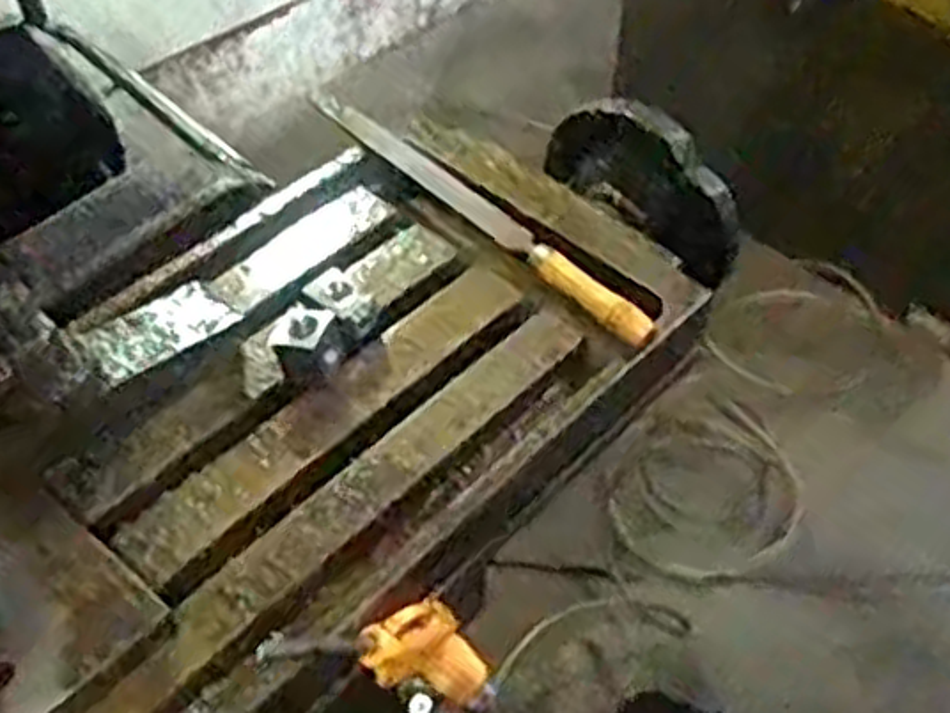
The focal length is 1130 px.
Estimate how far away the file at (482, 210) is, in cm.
66.2
